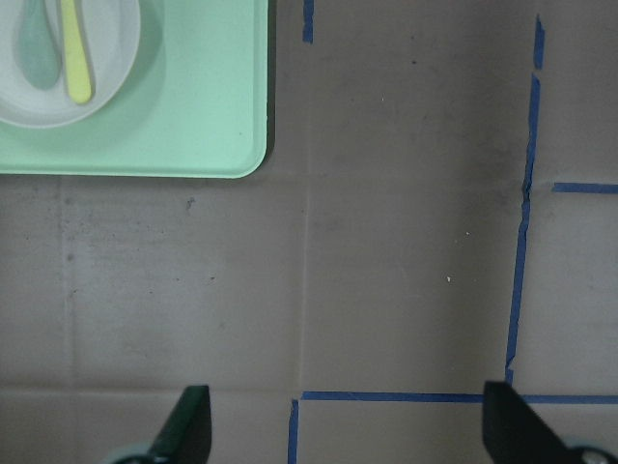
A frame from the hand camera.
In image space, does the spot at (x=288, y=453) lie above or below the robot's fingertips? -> Below
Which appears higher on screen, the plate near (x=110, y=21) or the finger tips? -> The plate near (x=110, y=21)
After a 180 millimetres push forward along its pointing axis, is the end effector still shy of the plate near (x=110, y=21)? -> Yep
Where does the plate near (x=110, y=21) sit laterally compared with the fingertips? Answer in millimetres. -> left 211
